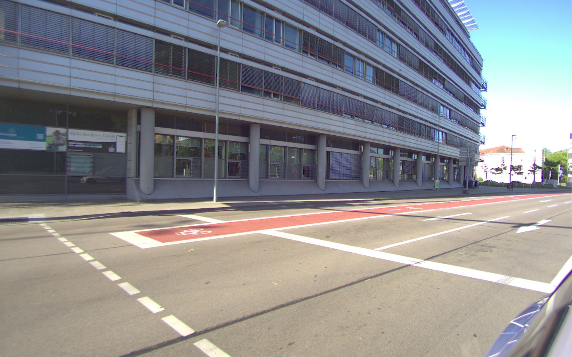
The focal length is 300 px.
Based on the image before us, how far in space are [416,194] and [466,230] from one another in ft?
58.9

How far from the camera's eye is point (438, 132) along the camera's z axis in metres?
36.2

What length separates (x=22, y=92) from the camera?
1175cm

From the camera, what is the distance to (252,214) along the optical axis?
11.3 meters

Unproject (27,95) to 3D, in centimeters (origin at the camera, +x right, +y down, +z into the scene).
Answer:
(-1063, -319, 1235)

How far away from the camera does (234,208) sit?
1346cm

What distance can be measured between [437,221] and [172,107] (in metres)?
12.2

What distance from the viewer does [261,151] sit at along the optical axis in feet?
62.2

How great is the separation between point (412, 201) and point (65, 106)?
2014 centimetres

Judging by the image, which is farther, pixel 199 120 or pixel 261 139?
pixel 261 139

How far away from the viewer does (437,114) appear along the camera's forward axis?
3524 cm

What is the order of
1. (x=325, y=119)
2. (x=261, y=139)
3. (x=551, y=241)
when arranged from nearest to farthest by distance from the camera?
1. (x=551, y=241)
2. (x=261, y=139)
3. (x=325, y=119)

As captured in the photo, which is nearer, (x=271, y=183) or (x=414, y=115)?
(x=271, y=183)

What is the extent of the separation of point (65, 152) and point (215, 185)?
6816 millimetres

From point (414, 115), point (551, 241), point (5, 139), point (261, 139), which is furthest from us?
point (414, 115)

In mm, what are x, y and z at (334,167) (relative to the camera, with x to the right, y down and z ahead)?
(4124, -565, 23222)

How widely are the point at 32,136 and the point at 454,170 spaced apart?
46.0 metres

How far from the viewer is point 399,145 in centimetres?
2851

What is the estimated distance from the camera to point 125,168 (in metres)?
14.7

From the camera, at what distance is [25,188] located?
1275 centimetres

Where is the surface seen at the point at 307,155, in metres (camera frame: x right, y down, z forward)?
(1.82, -1.36, 21.70)

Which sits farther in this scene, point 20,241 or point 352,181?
point 352,181

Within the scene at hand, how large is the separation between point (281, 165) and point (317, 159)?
332 cm
